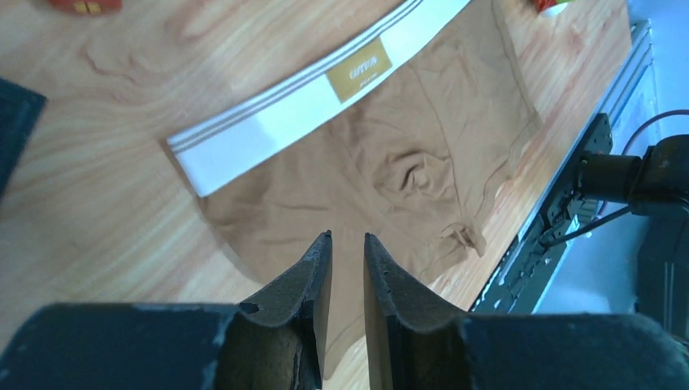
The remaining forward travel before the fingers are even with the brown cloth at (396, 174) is 11.6 centimetres.
